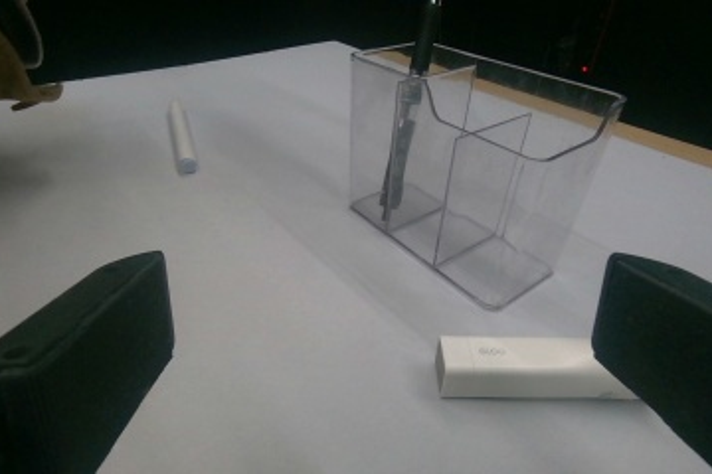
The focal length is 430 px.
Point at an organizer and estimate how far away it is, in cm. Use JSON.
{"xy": [507, 198], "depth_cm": 18.5}
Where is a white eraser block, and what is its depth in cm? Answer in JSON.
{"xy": [489, 368], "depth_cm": 17.0}
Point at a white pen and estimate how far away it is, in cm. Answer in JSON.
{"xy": [180, 133], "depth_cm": 37.8}
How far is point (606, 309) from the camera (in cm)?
8.3
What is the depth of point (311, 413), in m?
0.175
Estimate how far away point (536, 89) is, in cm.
21.7
